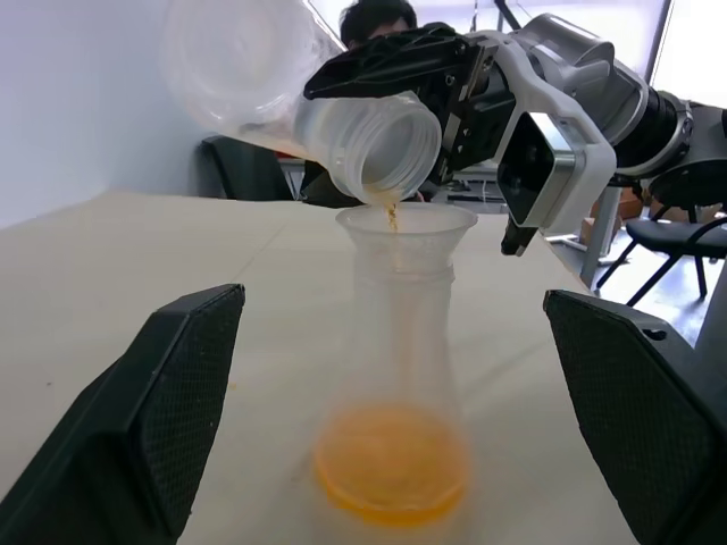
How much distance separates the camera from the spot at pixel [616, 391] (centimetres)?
The depth is 7.7 cm.
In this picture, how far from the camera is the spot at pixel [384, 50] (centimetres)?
18.0 cm or so.
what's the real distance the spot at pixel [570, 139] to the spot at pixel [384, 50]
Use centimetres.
It comes to 8.3 cm.
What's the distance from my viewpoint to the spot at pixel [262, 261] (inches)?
It's 21.1 in away.
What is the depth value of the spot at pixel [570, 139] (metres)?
Looks like 0.176 m.
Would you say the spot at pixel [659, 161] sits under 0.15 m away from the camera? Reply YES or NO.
NO
